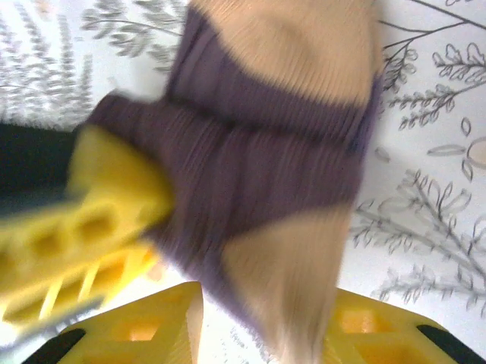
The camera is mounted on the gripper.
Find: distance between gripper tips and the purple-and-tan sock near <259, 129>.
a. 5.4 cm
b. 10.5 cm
a.
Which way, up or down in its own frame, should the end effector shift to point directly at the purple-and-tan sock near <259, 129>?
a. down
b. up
b.
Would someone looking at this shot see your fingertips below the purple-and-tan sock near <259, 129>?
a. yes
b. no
a.
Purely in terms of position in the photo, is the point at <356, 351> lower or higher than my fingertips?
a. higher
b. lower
b.
